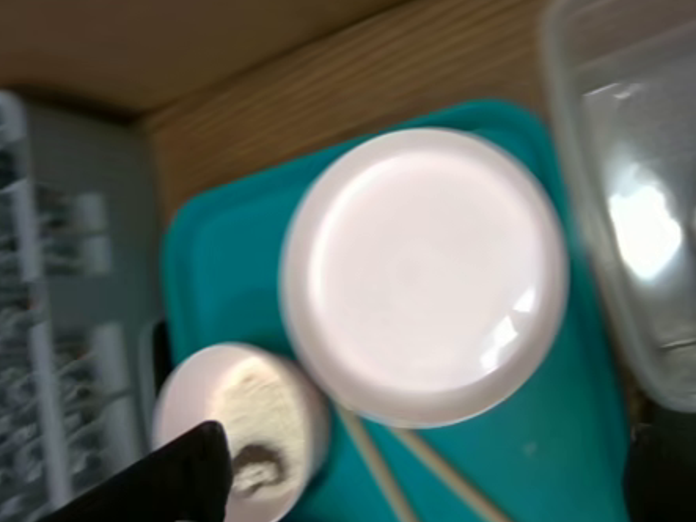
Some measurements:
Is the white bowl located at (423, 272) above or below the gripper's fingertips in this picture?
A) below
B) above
B)
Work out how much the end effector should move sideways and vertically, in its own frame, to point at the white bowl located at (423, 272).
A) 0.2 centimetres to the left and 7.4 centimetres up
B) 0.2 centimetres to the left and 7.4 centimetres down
B)
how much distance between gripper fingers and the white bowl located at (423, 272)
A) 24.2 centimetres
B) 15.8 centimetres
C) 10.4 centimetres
A)
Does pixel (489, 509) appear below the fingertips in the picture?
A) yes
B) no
A)
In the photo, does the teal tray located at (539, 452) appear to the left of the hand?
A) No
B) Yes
A)
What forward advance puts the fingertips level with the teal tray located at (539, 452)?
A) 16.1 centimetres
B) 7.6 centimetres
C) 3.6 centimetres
A)
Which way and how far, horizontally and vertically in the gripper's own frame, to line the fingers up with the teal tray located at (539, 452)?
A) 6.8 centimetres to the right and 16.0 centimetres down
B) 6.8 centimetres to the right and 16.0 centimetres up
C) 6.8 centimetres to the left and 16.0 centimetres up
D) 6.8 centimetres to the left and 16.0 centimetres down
A)
